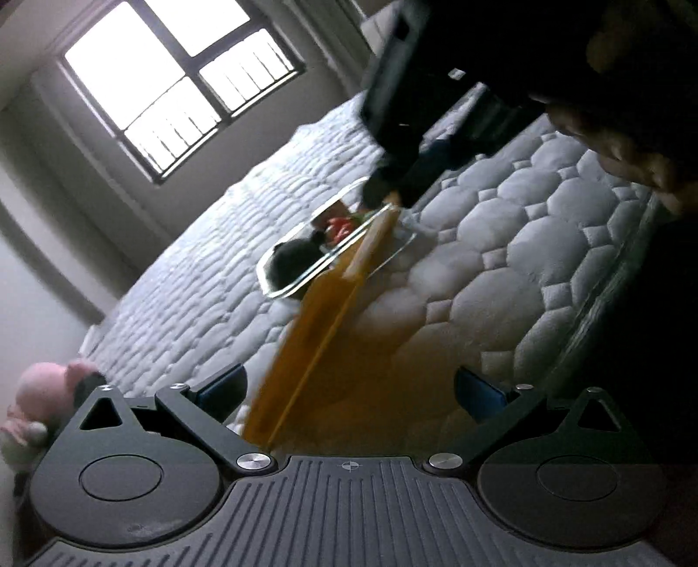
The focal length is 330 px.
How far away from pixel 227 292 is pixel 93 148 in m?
2.113

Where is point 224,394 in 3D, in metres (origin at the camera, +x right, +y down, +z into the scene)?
(-0.047, 0.040, 0.113)

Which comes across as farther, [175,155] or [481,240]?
[175,155]

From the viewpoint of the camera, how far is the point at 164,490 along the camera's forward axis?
0.149ft

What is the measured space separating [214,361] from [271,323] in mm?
104

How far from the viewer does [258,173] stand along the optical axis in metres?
1.187

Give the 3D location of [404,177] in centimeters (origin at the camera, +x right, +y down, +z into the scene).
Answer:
(2.7, -5.5, 15.5)

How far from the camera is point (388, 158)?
14.1 cm

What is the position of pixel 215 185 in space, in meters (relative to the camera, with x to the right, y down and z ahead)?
(-0.916, -0.699, 2.038)

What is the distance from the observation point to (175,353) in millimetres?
500

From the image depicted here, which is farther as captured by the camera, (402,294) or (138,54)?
(138,54)

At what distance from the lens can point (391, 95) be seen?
10.1cm

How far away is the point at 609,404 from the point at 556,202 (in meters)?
0.256

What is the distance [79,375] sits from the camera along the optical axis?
680 mm

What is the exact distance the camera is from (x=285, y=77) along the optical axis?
195.9cm

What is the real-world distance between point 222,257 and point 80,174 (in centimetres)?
189.7

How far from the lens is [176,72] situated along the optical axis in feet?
5.515

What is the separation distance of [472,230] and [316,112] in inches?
84.03

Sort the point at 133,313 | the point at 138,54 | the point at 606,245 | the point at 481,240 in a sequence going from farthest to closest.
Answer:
the point at 138,54 > the point at 133,313 > the point at 481,240 > the point at 606,245

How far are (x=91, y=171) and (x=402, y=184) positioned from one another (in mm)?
2388

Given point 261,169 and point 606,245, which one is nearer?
point 606,245

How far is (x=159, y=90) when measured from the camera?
169.4 cm

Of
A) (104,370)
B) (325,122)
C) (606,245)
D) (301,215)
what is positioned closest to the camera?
(606,245)
